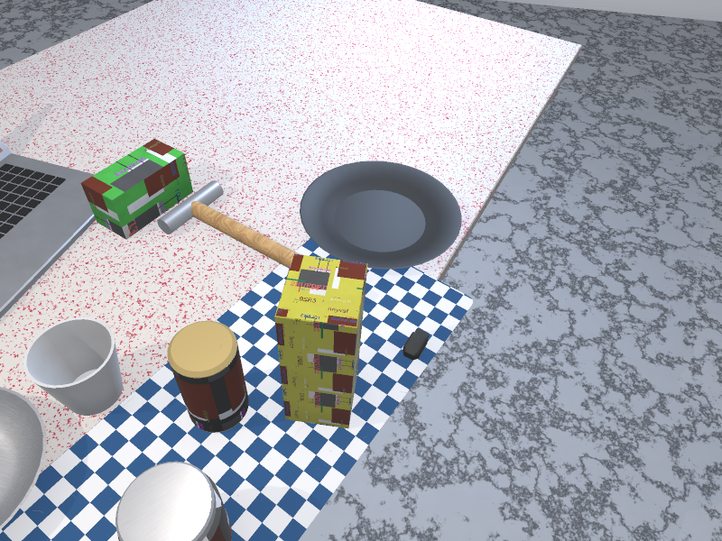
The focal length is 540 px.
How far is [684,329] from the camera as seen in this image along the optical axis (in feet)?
6.01

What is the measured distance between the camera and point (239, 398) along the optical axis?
0.57 metres

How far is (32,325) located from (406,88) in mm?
801

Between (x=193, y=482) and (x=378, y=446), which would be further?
(x=378, y=446)

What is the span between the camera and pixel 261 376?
0.64 m

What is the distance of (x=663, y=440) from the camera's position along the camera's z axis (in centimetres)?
155.1

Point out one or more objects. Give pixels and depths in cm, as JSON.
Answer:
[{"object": "hammer", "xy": [222, 224], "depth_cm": 77.8}, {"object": "plate", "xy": [380, 215], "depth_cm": 83.7}, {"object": "can", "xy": [209, 375], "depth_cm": 50.3}, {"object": "cup", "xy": [74, 362], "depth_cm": 60.9}]

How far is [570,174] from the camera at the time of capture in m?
2.39

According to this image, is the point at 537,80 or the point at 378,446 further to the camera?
the point at 378,446

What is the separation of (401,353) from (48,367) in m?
0.40

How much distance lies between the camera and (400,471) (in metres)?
1.45

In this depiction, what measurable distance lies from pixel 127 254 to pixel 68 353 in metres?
0.20

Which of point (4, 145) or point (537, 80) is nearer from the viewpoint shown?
point (4, 145)

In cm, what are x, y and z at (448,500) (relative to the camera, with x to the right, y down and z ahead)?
(22.9, 60.1, 140.3)

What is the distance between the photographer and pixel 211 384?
0.51 m

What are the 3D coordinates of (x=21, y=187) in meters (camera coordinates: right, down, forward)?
(-0.519, -0.128, 0.823)

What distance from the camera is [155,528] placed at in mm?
428

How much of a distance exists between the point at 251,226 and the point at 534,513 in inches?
43.15
